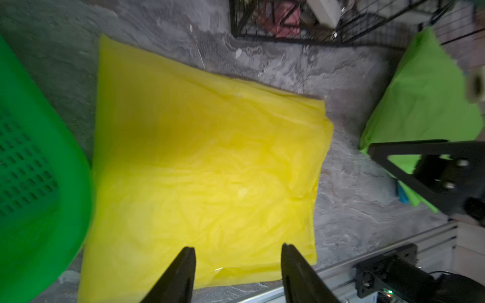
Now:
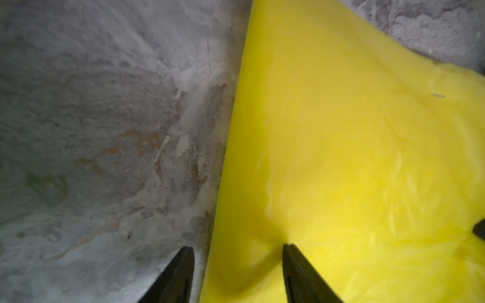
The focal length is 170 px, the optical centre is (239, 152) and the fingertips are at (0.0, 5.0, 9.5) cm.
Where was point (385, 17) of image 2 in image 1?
[301, 77]
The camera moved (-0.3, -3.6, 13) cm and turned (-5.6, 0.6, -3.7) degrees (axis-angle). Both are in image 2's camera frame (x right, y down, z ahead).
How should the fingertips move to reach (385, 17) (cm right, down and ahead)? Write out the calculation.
In image 1: (301, 77)
Lens distortion: small
Corrected for the turn = (301, 77) rotated by (5.6, -0.6, 3.7) degrees = (307, 61)
Shift in x = 307 - 385 = -78 px
Pixels from centre = 307 - 239 = 68 px
Depth = (focal length * move right - pixels from centre * move ahead) / shift = (170 * (-0.3) - 68 * 13) / (-78) = (-51 - 884) / (-78) = -935 / (-78) = 12.0 cm
Right of the camera ~ 10.3 cm
Down from the camera ~ -9.0 cm
Offset = (right, down, depth) - fingertips = (10.3, -9.0, 12.0) - (0.0, 5.0, 9.5) = (10.3, -14.0, 2.5) cm
Is that point where the fingertips would close? no
